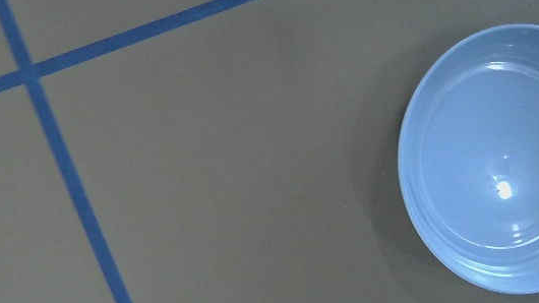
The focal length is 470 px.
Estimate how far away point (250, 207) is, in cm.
34.2
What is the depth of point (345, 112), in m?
0.35
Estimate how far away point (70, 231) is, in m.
0.32
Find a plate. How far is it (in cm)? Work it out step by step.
Pixel: (491, 157)
Endpoints: (490, 28), (490, 289)
Apparent size = 289 - 28 = 261 px
Physical size ~ 19.0 cm
Depth = focal length * physical size / apparent size = 470 * 19.0 / 261 = 34.2 cm
